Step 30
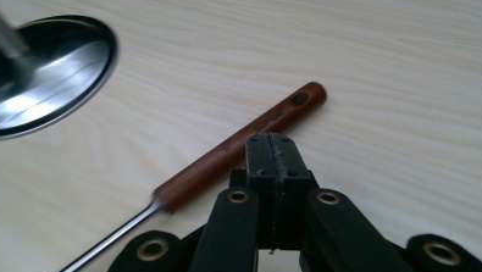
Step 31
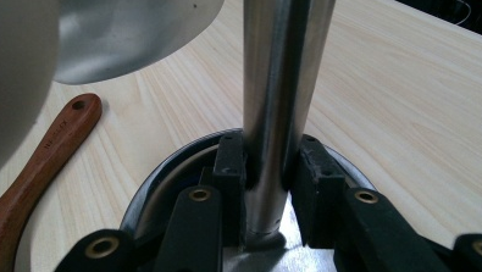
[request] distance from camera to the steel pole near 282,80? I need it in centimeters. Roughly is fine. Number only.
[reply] 6
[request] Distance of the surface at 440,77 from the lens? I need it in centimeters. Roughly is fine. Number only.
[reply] 23
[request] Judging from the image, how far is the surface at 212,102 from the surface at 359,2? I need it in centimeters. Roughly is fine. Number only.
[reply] 26
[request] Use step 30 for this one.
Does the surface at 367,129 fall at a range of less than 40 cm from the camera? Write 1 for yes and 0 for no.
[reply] 1
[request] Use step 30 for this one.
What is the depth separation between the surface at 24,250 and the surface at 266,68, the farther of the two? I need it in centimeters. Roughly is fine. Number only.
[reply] 6
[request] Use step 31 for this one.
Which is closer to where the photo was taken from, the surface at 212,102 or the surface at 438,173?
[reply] surface at 438,173
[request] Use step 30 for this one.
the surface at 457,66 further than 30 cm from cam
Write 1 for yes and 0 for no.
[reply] 0
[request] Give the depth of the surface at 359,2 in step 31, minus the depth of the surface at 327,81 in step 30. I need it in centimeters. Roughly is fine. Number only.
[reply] 14
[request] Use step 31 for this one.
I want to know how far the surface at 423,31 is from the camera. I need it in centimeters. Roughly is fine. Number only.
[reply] 29
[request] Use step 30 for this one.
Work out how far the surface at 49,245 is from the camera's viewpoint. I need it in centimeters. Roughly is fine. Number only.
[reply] 15
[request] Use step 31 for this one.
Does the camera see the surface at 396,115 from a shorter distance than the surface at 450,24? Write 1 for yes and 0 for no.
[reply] 1
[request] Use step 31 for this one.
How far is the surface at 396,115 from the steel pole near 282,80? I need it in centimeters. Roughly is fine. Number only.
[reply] 18
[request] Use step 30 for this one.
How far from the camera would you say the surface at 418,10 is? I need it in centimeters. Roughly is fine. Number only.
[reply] 23
